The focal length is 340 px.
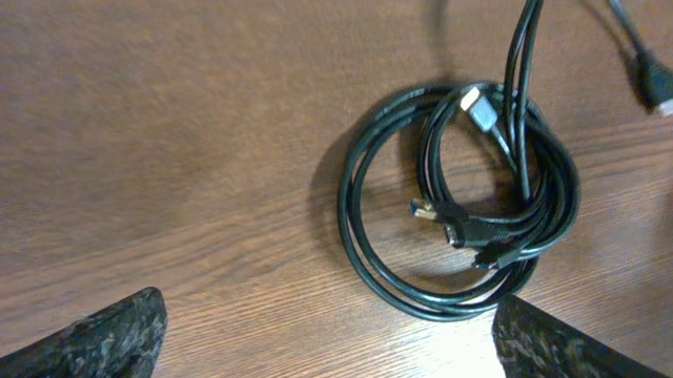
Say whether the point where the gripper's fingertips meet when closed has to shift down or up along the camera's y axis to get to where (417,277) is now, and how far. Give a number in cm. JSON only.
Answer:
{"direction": "down", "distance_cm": 2.1}

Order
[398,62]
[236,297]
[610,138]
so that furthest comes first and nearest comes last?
1. [610,138]
2. [398,62]
3. [236,297]

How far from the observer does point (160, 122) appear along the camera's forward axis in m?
0.191

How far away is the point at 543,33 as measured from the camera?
25.8cm

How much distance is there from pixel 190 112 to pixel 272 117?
0.046 m

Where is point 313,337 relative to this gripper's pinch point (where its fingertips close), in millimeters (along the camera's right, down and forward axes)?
(-12, 50, 97)

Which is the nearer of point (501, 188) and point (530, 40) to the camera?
point (530, 40)

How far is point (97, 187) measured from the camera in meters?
0.180

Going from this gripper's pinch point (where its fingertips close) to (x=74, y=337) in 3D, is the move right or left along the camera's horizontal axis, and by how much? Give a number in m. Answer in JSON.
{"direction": "left", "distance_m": 0.049}

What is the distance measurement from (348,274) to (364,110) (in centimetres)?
10.2

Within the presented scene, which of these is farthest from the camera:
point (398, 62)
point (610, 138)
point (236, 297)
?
point (610, 138)

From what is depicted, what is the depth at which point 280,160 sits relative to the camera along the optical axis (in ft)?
0.664

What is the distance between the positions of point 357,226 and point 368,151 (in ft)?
0.157

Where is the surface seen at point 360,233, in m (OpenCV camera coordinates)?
(0.013, 0.024, 0.189)

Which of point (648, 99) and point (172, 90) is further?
point (648, 99)

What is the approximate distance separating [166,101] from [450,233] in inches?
6.78

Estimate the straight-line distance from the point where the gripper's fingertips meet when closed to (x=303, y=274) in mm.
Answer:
104

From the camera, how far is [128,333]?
77 millimetres

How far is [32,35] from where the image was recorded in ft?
0.601

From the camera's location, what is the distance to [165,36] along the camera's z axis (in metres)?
0.198

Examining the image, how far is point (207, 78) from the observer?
20.0 centimetres

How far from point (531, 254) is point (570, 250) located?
57 millimetres

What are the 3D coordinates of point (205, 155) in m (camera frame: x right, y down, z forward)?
(-0.075, -0.019, 0.194)

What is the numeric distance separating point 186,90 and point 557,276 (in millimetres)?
267

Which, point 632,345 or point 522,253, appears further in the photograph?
point 632,345

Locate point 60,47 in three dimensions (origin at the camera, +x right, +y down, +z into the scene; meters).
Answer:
(-0.152, -0.078, 0.185)

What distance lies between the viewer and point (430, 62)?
233 millimetres
